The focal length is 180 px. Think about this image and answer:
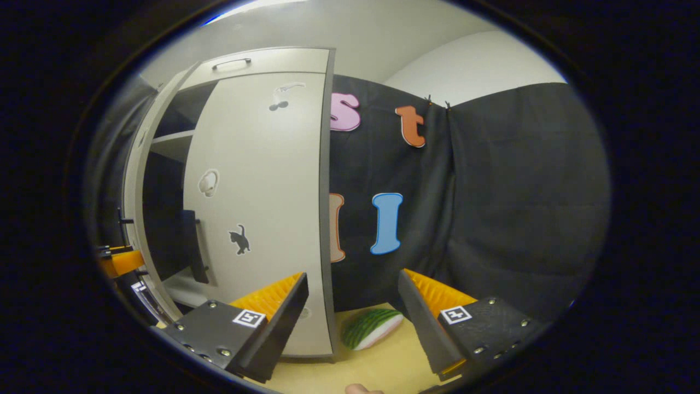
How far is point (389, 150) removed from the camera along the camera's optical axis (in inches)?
30.85

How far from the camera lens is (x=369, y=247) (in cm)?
77.8

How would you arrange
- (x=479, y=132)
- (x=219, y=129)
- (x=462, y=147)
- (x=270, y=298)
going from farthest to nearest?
(x=462, y=147) > (x=479, y=132) > (x=219, y=129) > (x=270, y=298)

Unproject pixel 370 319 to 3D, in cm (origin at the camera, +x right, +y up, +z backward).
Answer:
(8.0, -50.6, -51.0)

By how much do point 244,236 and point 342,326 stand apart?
68.9 cm

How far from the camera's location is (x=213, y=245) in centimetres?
22.5

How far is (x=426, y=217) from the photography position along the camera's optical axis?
0.845 meters

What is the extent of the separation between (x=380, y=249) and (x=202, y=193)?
752mm

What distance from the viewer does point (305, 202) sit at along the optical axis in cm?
28.3

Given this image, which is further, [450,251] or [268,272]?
[450,251]

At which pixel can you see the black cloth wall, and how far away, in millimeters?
[492,191], 668 millimeters

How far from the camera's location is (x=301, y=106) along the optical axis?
0.282 metres

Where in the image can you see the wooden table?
(383,366)

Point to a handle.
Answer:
(232, 63)

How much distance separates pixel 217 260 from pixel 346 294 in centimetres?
70.1

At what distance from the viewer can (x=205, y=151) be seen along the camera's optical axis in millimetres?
223

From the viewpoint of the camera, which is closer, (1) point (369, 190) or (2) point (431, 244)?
(1) point (369, 190)

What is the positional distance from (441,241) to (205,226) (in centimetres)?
103.6

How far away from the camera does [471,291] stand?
2.211 ft

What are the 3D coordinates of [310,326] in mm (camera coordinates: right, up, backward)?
(-82, -305, -275)
